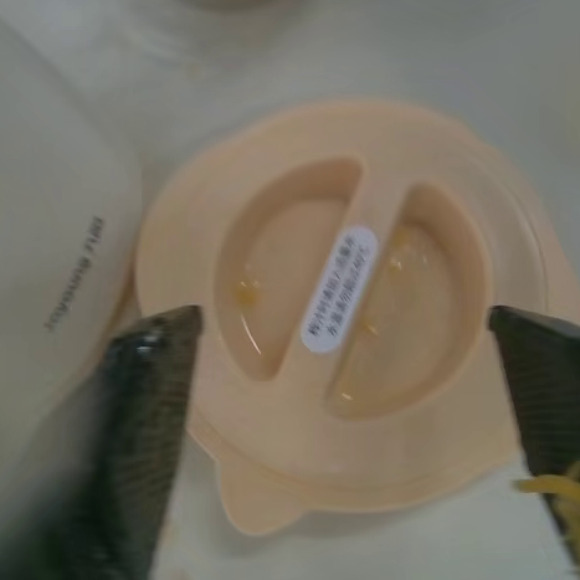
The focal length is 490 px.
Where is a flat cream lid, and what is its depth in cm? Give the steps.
Pixel: (350, 306)
Edges: (287, 113), (438, 495)
Span in the image = √((438 − 287)² + (495 − 113)²) = 411 px
Physical span ≈ 12.9 cm
Depth = focal length × physical span ÷ span in the image = 490 × 12.9 ÷ 411 = 15.4 cm
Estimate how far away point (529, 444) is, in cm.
8.5
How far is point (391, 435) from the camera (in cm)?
13.6
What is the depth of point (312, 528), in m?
0.154
